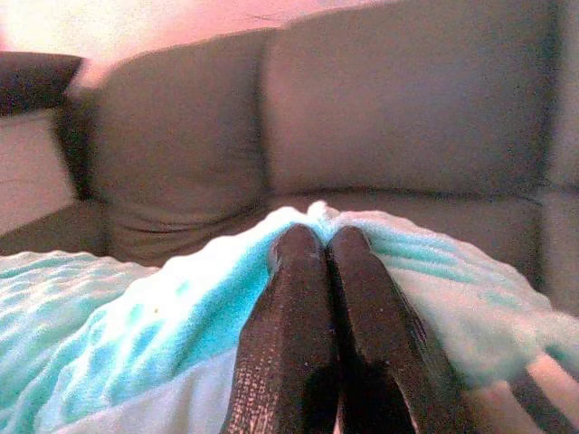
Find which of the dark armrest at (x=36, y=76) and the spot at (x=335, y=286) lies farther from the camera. The dark armrest at (x=36, y=76)
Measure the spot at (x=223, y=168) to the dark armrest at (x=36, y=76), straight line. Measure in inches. 21.7in
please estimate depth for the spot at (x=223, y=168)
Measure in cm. 83.3cm
